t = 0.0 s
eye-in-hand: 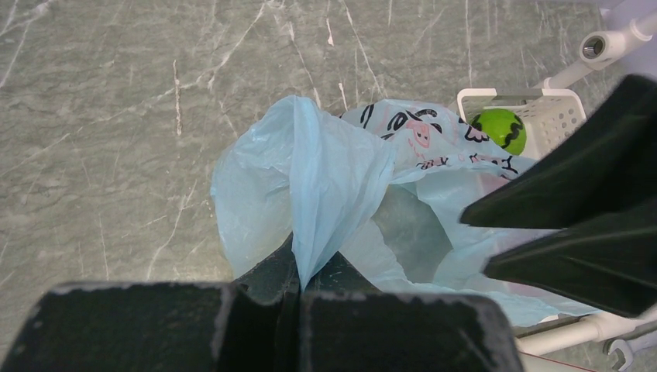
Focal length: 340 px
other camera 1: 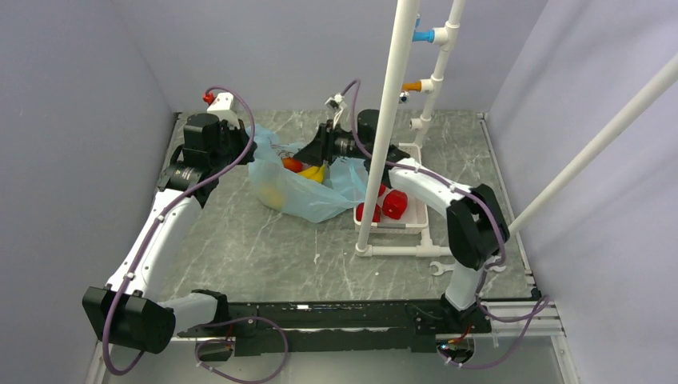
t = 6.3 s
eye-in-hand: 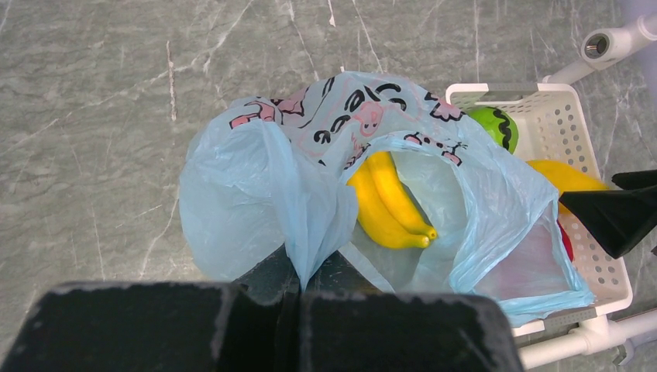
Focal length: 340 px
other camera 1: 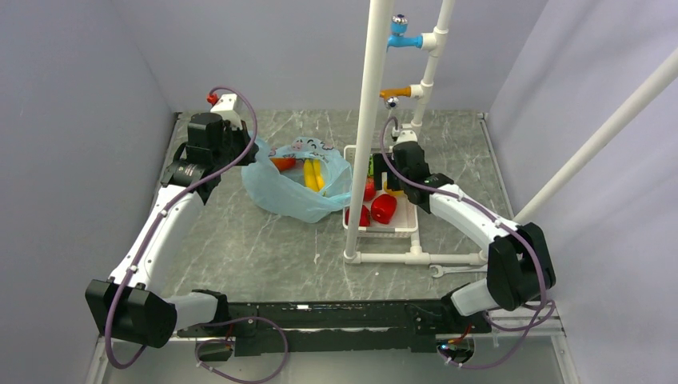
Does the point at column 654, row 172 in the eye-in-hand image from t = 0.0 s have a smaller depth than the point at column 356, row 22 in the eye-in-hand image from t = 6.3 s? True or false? true
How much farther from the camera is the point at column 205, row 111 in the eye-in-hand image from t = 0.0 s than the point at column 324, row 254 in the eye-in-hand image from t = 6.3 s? 328 mm
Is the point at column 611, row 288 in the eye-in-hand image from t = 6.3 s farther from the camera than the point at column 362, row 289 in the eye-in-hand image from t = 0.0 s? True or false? true
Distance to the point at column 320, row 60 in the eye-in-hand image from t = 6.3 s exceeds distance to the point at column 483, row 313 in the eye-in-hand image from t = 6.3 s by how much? 426 mm
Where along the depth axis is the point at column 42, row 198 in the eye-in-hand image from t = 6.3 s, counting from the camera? 345 mm
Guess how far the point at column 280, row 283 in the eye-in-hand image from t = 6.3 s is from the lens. 80 mm
